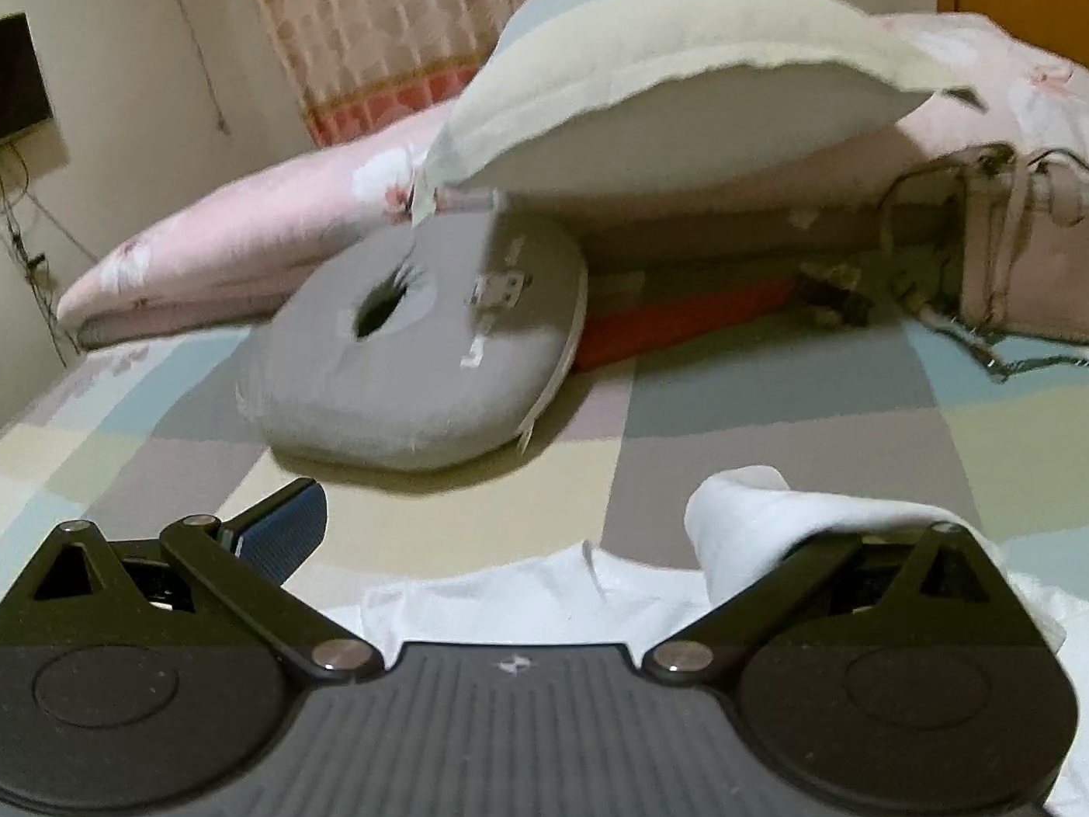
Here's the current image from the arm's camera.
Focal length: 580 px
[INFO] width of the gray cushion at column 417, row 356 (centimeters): 31.6
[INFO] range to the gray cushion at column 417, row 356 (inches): 17.5
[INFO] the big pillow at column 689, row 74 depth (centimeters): 32.6
